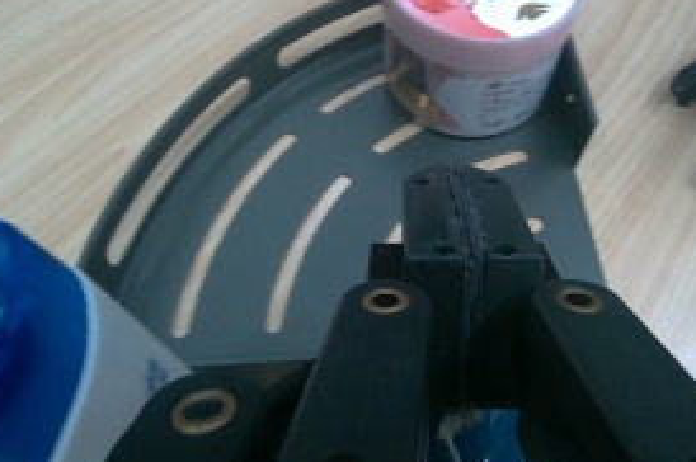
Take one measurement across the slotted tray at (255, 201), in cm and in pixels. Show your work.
Real span ≈ 22.9 cm
Edge pixels: (92, 237), (591, 105)
Span in the image = √((591 - 92)² + (237 - 105)²) = 516 px
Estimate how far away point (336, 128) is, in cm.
29.9
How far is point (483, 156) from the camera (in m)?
0.29
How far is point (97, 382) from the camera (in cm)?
9.4
